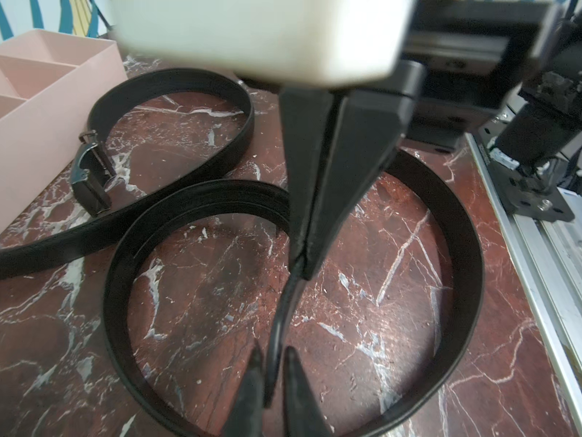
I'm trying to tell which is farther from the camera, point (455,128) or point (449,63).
Point (455,128)
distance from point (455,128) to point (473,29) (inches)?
1.7 inches
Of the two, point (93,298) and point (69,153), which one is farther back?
Point (69,153)
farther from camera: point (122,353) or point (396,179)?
Point (396,179)
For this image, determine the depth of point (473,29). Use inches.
2.9 inches
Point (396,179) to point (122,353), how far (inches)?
12.8 inches
